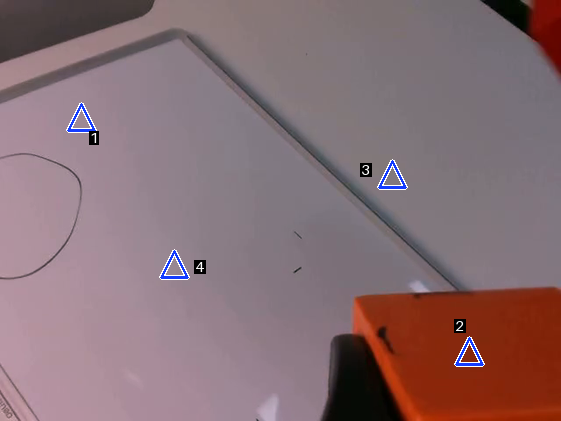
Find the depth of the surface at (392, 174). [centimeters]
64.4cm

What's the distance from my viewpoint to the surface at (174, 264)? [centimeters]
50.8cm

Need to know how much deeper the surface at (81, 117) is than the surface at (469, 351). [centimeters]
48.3cm

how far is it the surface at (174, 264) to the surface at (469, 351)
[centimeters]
42.7cm

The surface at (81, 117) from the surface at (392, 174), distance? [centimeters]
35.8cm

